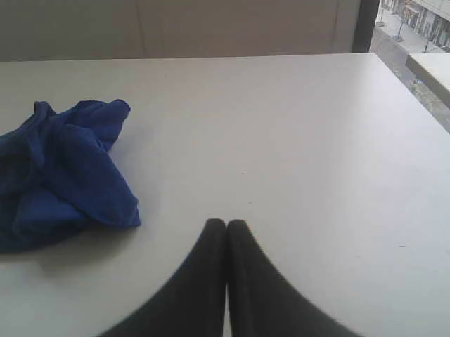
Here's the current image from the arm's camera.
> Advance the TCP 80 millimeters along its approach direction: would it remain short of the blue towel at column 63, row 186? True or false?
true
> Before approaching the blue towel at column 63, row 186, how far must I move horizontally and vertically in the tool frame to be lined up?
Shift 149 millimeters to the left and 69 millimeters down.
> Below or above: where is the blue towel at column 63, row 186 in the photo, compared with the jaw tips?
The blue towel at column 63, row 186 appears above the jaw tips in the photo.
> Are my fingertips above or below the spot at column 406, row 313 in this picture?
In the picture, the fingertips are above the spot at column 406, row 313.
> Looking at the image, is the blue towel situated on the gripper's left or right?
Easy: left.
